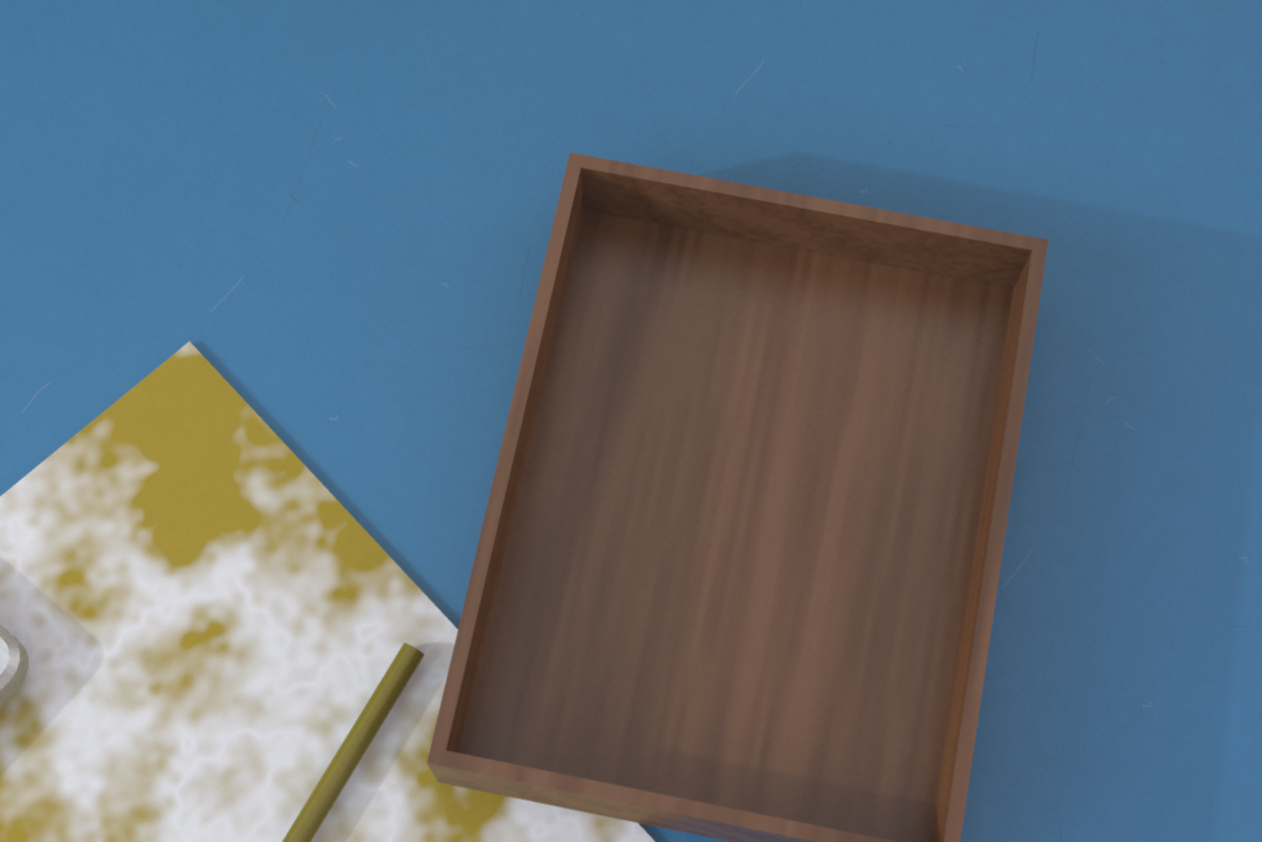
**i need the depth for the point at <1065, 405>**
Approx. 21.0 inches.

**distance from the point at <705, 35> to the tray seen at <745, 515>?**
Approx. 5.6 inches.

**How much distance separates the camera from the tray seen at <745, 515>?**
Approx. 20.5 inches.

**depth from camera for the point at <705, 35>**
Approx. 22.5 inches.

**How far apart, point to point, are the point at <1011, 349> and the point at <882, 561>?**
Approx. 2.5 inches.

**Please determine how far apart the point at <922, 827> and the point at <340, 521> are.**
Approx. 6.5 inches.

